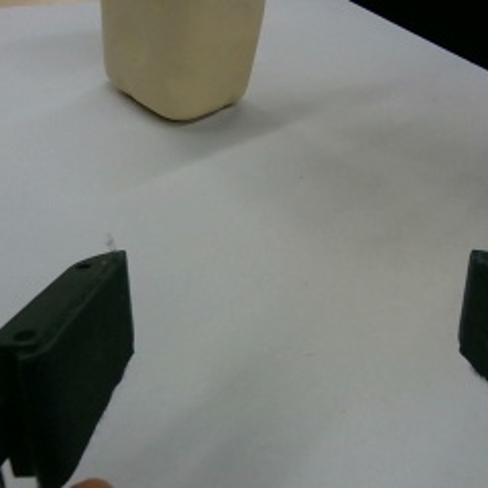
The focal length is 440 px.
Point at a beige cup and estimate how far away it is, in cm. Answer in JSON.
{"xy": [179, 43], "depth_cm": 25.5}
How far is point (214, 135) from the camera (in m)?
0.302
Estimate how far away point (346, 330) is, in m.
0.209
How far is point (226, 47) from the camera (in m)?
0.276
